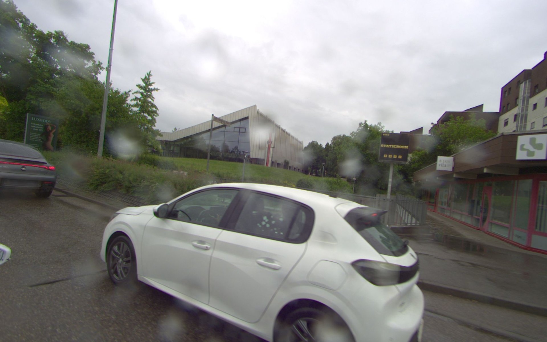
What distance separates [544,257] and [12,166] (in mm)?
15809

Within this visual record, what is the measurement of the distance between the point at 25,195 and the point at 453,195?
24.4 metres

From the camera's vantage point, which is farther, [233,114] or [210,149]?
[233,114]

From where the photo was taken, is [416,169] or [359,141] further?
[359,141]

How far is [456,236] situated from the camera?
11499 mm

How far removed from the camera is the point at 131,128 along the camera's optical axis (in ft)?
48.5

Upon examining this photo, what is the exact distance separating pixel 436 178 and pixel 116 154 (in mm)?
24830

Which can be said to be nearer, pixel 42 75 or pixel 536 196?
pixel 536 196

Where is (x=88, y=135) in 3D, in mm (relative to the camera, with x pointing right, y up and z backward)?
(-9688, 2170, -14597)

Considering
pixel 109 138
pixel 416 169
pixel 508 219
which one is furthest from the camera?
pixel 416 169

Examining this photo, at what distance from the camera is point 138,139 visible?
1153 inches

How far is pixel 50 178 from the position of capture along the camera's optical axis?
25.9 ft

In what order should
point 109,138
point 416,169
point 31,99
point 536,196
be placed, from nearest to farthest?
point 536,196 < point 109,138 < point 31,99 < point 416,169

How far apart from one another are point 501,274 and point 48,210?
35.0 ft

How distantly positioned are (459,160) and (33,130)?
2350cm

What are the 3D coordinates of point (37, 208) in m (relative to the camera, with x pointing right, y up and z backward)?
(-5.96, -0.72, -7.06)

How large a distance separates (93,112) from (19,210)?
8590 mm

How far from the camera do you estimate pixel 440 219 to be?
19415mm

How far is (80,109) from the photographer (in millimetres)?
13501

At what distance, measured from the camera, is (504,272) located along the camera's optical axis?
6404 millimetres

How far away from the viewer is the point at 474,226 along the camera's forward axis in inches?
626

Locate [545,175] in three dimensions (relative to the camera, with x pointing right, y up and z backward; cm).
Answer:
(958, 12, -996)

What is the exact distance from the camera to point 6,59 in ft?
60.0
